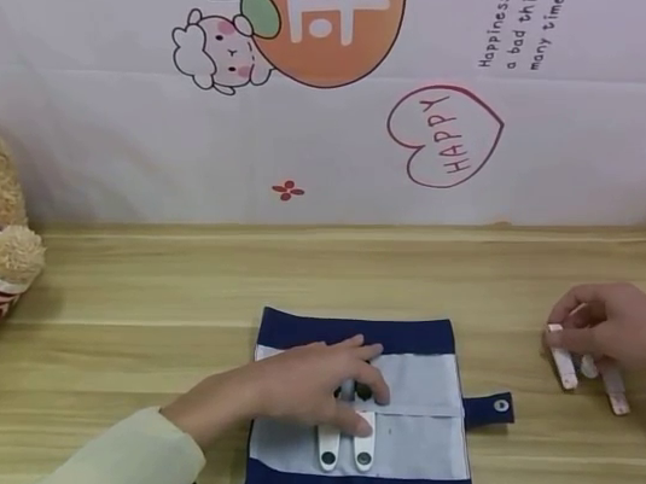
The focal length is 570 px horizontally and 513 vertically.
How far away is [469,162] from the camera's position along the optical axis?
1.980 feet

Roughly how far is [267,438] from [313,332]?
12.6 centimetres

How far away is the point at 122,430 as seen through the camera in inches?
13.85

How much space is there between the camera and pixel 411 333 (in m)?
0.553

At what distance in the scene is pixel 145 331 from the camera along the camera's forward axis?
56.3 cm

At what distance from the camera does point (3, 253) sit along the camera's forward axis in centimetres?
48.0

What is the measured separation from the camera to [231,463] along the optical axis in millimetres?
455

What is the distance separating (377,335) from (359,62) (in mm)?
277

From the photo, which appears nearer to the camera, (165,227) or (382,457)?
(382,457)

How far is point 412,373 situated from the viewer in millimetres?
522

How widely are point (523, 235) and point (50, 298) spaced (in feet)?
1.753

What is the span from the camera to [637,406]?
50.5 centimetres

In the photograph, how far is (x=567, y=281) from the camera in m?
0.620

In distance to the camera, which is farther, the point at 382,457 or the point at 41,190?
the point at 41,190

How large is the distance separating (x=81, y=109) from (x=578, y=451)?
560mm

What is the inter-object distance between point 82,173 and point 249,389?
362mm

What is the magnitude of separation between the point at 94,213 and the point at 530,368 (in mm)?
500

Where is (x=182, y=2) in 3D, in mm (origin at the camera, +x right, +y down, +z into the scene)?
(-112, -211, 465)

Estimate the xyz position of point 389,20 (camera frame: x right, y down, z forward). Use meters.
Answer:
(0.053, -0.198, 0.479)

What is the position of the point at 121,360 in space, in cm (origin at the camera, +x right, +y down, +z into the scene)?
(-19.4, 12.7, 54.0)
